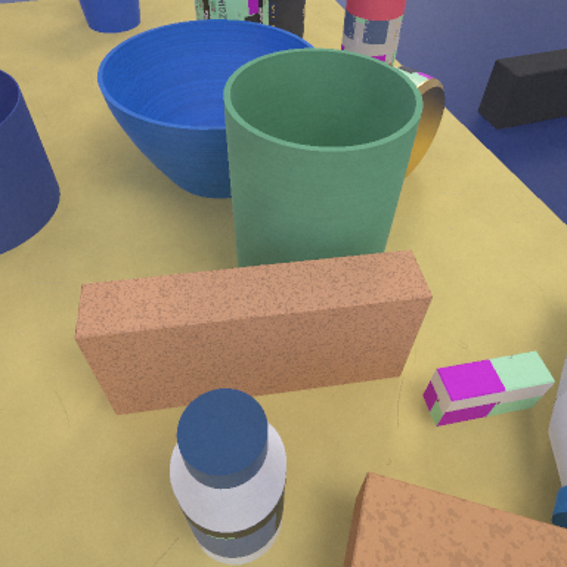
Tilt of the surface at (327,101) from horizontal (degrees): 90 degrees
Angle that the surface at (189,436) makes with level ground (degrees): 0 degrees
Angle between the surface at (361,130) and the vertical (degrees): 0 degrees
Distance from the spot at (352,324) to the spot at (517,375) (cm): 9.4 cm
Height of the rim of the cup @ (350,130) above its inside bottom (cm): 12.8 cm
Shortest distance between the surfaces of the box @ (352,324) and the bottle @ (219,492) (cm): 3.8 cm
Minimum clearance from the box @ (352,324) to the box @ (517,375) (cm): 1.6 cm
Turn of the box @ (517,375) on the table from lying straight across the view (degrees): 12 degrees
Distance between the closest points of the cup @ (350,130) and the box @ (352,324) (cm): 1.1 cm
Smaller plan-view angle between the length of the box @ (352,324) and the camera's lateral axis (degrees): 9 degrees
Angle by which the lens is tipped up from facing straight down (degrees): 40 degrees
